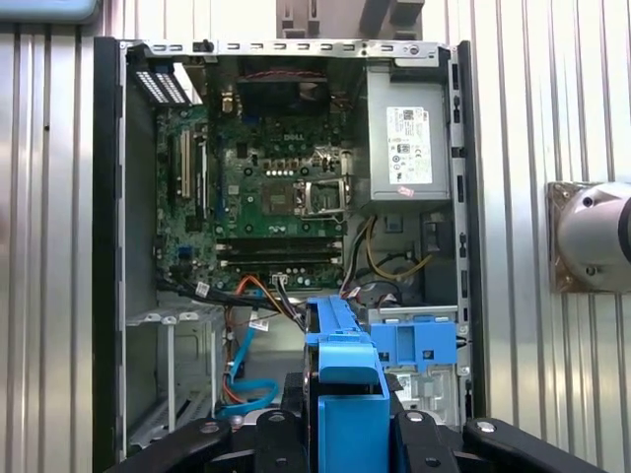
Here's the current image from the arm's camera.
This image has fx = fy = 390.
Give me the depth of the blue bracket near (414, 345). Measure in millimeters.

Estimated at 365 mm.

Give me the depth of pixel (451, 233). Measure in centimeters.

38.4 cm from the camera.

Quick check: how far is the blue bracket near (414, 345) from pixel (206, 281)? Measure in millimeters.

276 mm

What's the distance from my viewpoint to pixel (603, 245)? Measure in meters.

About 0.482 m.

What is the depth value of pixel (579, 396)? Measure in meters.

I'd say 0.549 m.

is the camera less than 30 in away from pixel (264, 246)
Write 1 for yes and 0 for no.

1

